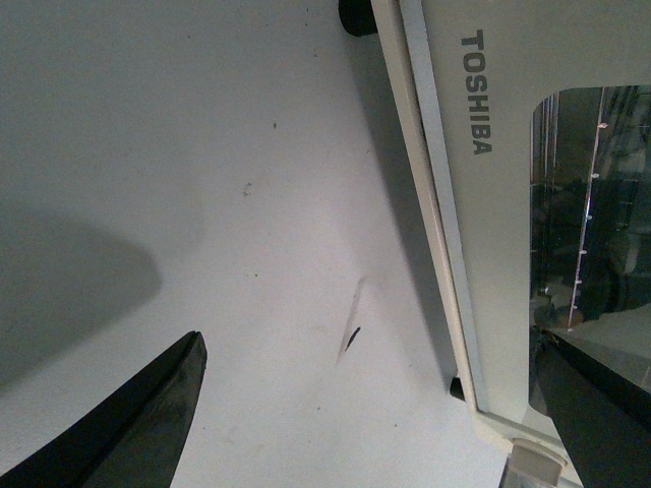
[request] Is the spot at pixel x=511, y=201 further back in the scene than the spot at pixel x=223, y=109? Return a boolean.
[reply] true
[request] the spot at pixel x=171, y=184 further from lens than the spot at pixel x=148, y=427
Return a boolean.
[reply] true
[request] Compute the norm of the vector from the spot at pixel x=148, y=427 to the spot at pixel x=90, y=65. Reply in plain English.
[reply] The estimated distance from the spot at pixel x=90, y=65 to the spot at pixel x=148, y=427 is 2.9 inches.
